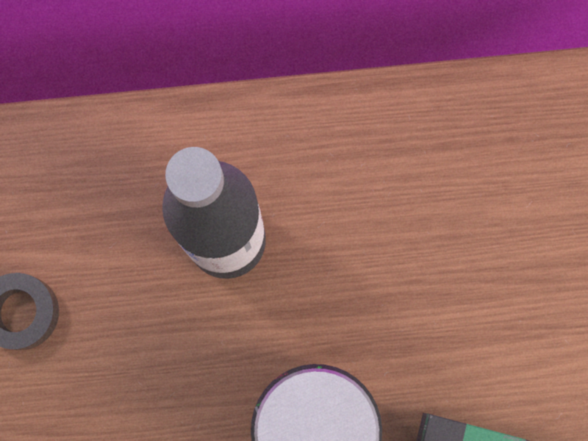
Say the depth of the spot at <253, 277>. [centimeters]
74.9 centimetres
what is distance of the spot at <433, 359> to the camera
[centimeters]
73.7 centimetres
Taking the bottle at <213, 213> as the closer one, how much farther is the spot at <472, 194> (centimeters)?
19.2 centimetres
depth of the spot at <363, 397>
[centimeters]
60.6 centimetres
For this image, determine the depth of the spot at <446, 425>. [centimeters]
69.0 centimetres
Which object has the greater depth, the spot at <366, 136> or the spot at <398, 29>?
The spot at <398, 29>
